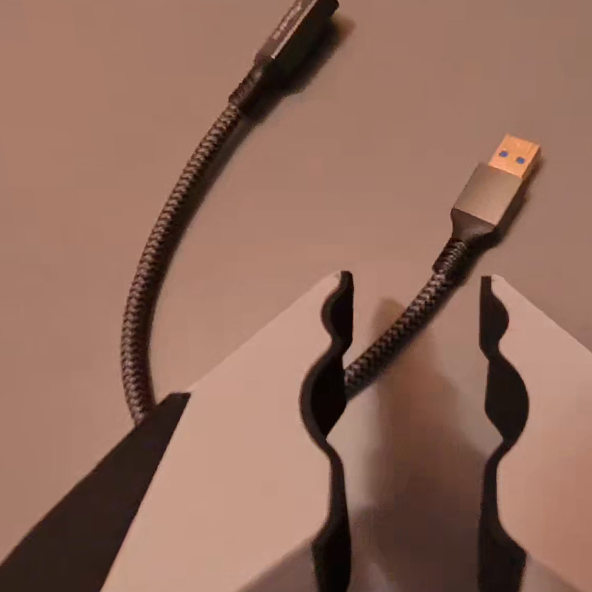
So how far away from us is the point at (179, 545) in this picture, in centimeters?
7.3 centimeters
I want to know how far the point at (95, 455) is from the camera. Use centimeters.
18.9 centimeters
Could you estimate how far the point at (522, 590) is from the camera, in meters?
0.063 meters
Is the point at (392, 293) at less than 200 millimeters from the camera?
yes
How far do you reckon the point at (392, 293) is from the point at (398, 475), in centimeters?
5.4 centimeters
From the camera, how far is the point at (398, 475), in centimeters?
15.8 centimeters
